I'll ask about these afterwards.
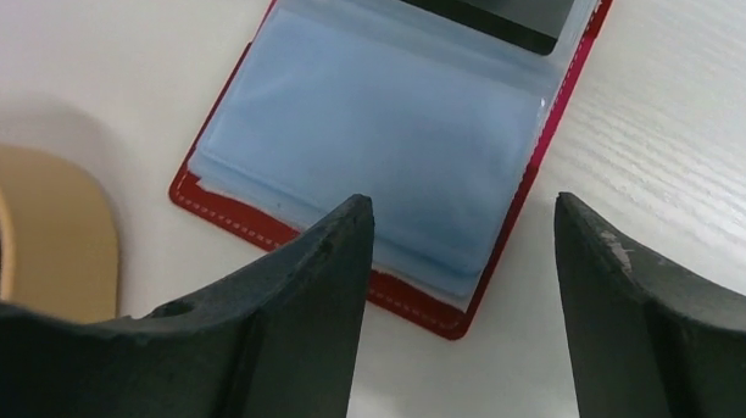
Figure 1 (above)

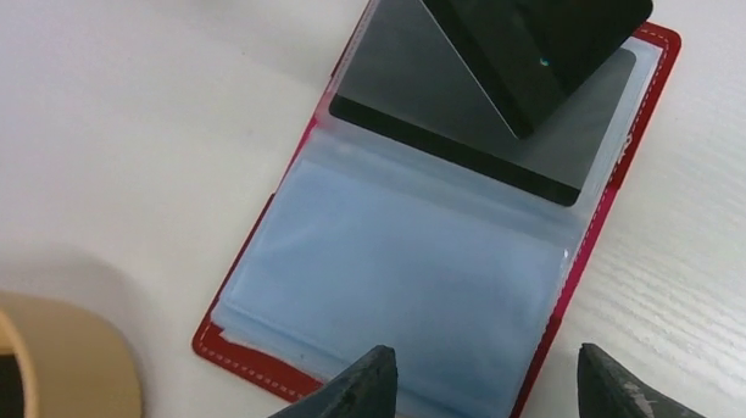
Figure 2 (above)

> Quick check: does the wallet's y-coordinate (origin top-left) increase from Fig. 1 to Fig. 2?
Yes.
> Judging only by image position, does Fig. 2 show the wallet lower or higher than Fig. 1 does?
Lower.
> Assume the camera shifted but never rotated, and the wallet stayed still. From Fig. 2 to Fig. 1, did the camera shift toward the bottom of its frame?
Yes.
